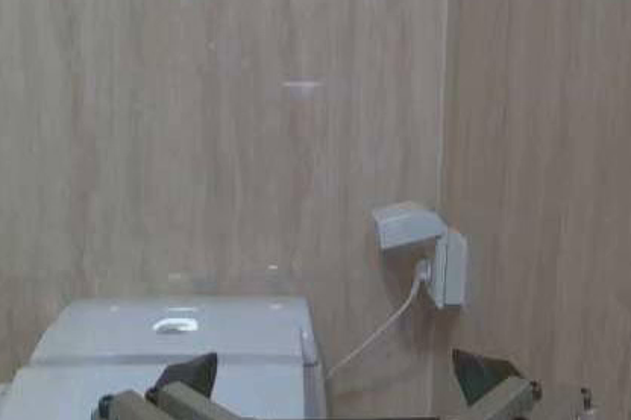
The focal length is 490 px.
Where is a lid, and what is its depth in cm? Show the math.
Position in the image: (156, 329)
Edges: (47, 333), (310, 326)
Size in pixels = √((310 − 47)² + (333 − 326)²) = 263 px
Actual size ≈ 39.1 cm
Depth = focal length × actual size ÷ size in pixels = 490 × 39.1 ÷ 263 = 72.8 cm
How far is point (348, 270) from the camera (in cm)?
99.4
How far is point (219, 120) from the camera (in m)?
0.941
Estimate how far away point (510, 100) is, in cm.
70.8
